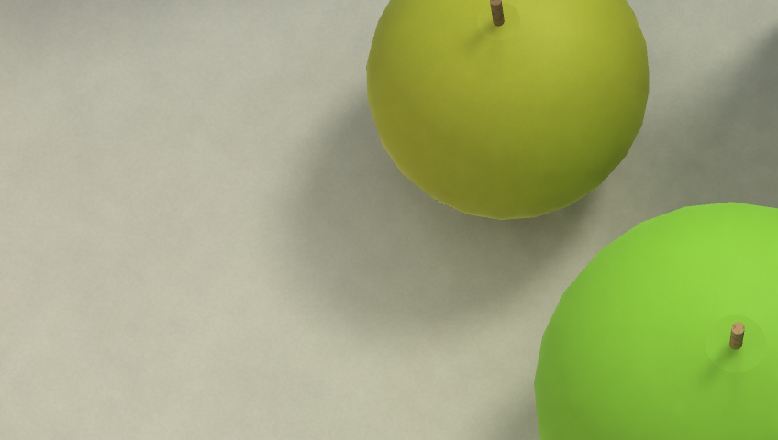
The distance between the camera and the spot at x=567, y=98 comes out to 44 cm.
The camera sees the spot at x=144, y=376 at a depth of 49 cm.
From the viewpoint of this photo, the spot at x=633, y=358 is 40 cm away.
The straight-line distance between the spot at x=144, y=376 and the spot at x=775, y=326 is 16 cm.
